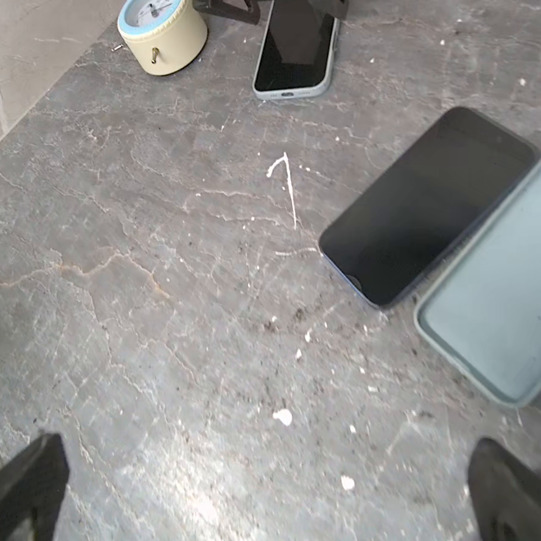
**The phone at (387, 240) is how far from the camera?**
It's roughly 28.7 cm from the lens.

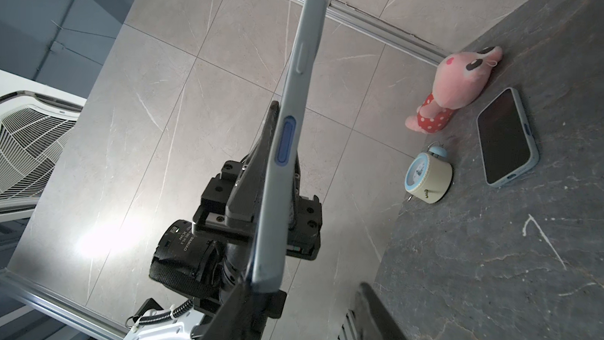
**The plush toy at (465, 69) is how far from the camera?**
It's roughly 46.0 cm from the lens.

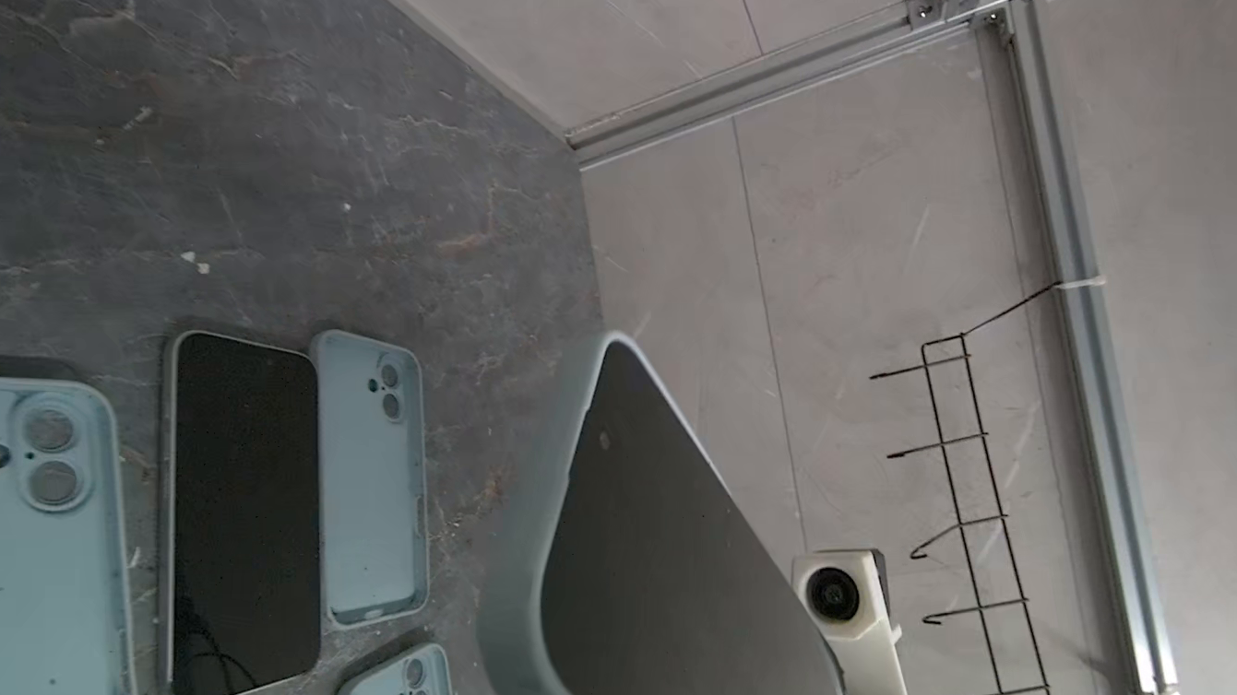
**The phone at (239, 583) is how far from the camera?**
It's roughly 27.2 cm from the lens.

